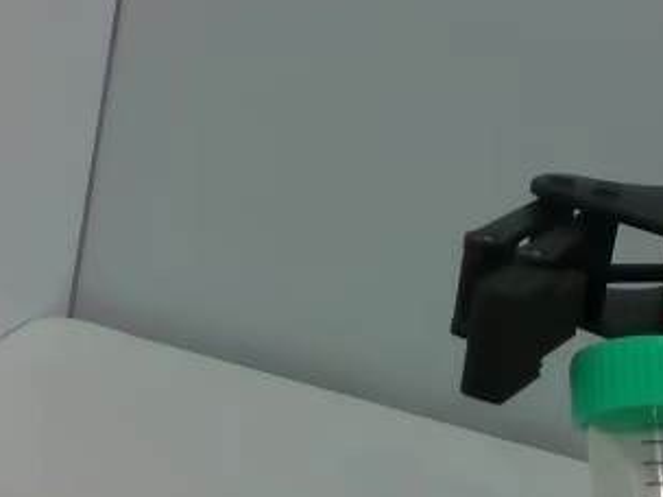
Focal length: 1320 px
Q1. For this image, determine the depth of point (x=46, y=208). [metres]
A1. about 0.81 m

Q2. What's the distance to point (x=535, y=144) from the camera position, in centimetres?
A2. about 79 cm

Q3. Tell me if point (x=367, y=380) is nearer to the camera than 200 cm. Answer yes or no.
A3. yes

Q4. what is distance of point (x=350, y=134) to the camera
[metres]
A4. about 0.82 m

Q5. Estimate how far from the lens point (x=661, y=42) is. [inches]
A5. about 30 in

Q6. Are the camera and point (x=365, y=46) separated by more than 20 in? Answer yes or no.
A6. yes

